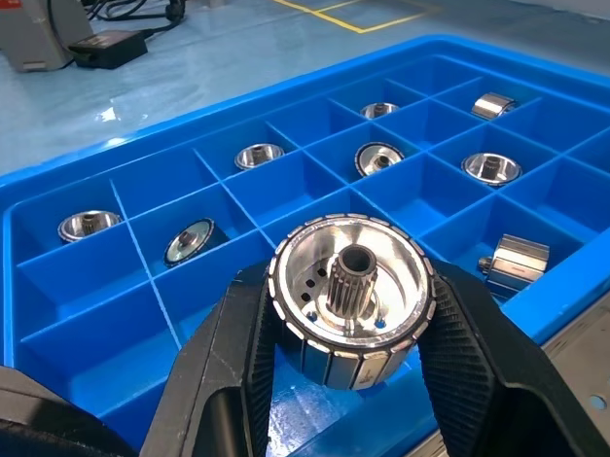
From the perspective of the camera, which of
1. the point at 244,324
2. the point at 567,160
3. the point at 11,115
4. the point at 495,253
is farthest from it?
the point at 11,115

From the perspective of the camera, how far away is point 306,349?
0.248 feet

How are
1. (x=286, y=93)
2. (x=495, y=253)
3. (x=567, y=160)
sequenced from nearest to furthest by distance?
(x=495, y=253)
(x=567, y=160)
(x=286, y=93)

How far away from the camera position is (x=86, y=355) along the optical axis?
0.177 metres

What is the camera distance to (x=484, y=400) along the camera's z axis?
0.063 metres

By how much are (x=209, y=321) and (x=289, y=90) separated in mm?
239

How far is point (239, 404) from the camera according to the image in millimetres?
60

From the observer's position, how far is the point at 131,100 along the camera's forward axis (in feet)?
1.429

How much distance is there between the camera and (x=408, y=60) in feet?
1.044

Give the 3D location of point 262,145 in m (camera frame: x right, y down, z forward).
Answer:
(-0.030, -0.059, 0.269)

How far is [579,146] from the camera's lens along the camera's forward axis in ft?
0.732

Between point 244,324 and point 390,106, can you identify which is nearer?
point 244,324

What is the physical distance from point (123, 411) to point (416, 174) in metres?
0.199

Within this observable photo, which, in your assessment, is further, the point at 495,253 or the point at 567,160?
the point at 567,160

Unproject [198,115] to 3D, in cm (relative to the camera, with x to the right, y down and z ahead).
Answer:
(-7.1, -7.6, 25.4)

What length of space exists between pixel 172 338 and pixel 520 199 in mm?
205

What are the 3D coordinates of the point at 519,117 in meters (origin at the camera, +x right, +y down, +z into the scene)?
(0.147, -0.077, 0.265)

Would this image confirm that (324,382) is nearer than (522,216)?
Yes

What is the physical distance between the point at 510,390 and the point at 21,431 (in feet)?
0.300

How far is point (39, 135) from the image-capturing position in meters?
0.394

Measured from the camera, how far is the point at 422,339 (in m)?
0.088

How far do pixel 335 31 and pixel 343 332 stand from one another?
1.920 ft

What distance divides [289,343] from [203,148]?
8.25 inches
